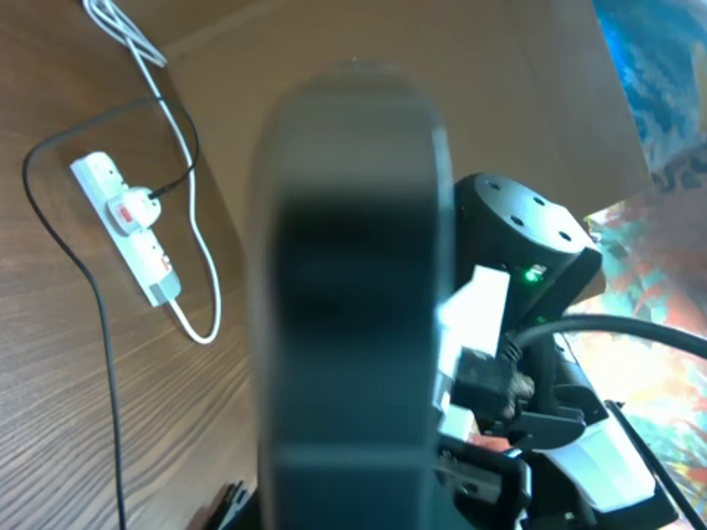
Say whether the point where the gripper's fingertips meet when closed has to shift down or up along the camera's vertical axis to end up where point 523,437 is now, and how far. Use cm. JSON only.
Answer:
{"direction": "down", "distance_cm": 5.6}

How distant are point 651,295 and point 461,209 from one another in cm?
264.7

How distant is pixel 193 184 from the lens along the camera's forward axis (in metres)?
0.878

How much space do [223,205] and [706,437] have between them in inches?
108.69

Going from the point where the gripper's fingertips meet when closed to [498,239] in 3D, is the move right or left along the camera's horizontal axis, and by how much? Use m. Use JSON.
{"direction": "right", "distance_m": 0.059}

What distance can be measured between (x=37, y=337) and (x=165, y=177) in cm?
40.6

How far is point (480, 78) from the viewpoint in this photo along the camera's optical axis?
89.5 cm

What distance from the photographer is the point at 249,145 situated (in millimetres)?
968

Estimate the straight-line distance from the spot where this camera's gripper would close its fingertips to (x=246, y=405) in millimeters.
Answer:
720

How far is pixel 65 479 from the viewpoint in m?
0.413

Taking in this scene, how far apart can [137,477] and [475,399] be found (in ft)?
1.574

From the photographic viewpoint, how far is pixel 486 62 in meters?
0.889

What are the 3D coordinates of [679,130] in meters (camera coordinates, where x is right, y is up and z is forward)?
(1.577, 0.651, 2.273)

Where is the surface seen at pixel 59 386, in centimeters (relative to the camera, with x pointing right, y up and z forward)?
(-27.3, -11.3, 44.1)

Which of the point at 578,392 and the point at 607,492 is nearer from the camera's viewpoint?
the point at 578,392

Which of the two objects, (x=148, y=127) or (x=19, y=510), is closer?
(x=19, y=510)

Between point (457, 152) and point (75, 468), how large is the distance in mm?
778

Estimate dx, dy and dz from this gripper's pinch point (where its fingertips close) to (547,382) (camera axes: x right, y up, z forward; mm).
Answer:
(100, -26, 148)

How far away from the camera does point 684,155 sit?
2.286 metres

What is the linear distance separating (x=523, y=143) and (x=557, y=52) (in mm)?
171

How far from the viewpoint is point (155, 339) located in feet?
1.984

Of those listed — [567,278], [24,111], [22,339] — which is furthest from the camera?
[24,111]

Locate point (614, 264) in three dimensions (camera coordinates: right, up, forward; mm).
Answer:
(1325, 4, 2395)

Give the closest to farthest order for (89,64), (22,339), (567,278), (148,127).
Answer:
(567,278), (22,339), (89,64), (148,127)

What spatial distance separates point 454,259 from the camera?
0.204 meters

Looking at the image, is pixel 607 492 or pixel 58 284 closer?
pixel 607 492

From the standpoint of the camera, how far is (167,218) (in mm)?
741
